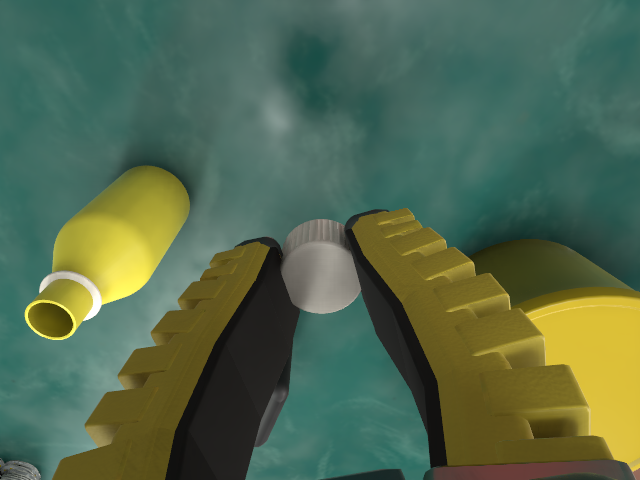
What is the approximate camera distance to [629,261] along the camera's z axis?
317 mm

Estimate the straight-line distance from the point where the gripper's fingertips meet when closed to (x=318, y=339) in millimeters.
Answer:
220

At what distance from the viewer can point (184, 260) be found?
318 millimetres

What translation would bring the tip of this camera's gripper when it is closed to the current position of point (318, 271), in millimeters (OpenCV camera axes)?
(-1, -1, -6)

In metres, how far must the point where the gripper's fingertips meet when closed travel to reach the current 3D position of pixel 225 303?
0.038

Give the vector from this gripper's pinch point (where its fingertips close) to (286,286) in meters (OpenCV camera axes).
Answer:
(-0.011, 0.004, -0.003)

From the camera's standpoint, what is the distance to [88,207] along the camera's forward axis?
0.744ft

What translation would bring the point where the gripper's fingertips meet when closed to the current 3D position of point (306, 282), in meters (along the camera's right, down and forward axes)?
(-0.005, 0.003, -0.004)

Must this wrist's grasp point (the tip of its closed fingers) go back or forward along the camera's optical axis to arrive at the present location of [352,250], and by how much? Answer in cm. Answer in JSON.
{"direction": "back", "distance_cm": 1.8}

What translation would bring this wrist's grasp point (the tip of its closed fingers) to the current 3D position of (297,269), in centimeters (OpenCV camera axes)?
(-0.7, -0.1, -0.6)

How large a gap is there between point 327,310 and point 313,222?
2.8 cm

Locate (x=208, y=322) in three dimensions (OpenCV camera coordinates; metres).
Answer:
(-0.026, 0.019, 0.105)

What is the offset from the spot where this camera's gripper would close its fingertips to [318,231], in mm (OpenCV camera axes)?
(-1, -13, -4)

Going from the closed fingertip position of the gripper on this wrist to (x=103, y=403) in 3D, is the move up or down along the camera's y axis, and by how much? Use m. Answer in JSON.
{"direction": "down", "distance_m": 0.022}

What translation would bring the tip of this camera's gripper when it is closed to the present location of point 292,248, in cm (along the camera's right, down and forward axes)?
(-0.9, -0.8, -0.7)

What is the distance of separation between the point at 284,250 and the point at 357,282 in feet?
0.079

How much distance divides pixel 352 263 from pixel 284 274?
20 millimetres

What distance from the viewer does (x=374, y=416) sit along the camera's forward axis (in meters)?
0.388

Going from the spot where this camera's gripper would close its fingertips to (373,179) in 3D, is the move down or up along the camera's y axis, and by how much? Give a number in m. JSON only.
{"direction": "up", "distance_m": 0.049}

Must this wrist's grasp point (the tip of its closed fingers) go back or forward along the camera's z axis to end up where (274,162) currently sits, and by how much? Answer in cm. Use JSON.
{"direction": "forward", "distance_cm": 14.5}
